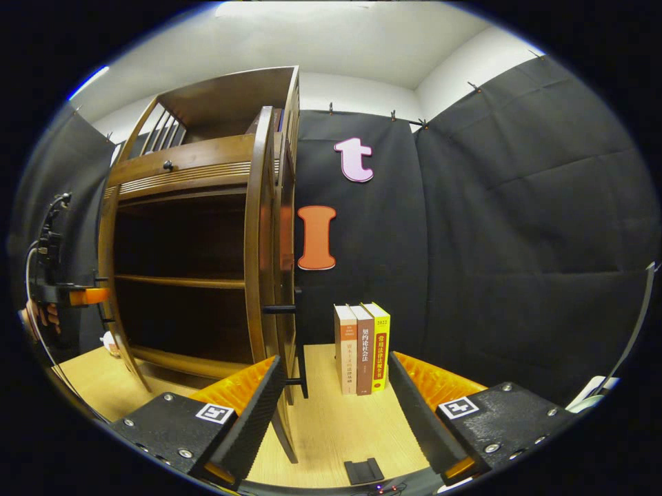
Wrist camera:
The camera is separated from point (189, 171) by 16.9 inches.
The distance from the camera to point (369, 155) is 42.2 inches.
The range from the camera to point (343, 222) is 40.9 inches.
